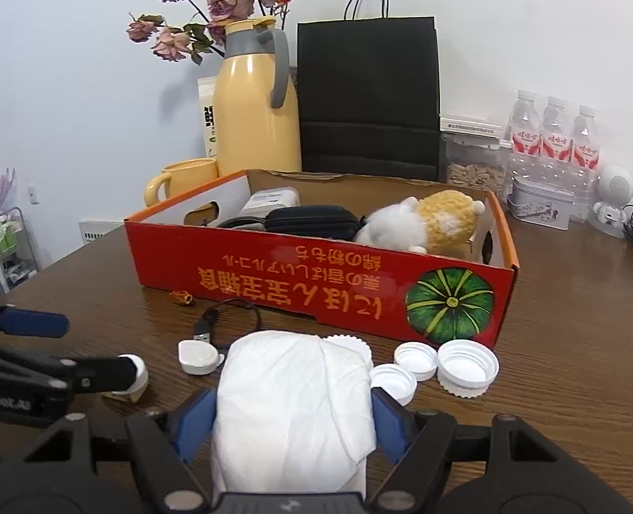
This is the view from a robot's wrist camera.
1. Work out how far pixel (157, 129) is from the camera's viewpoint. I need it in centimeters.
89.4 centimeters
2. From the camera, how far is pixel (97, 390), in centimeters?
14.1 centimeters
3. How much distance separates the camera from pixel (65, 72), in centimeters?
92.6 centimeters
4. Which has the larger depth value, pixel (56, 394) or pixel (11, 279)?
Pixel (11, 279)
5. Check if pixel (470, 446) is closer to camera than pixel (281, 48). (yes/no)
Yes
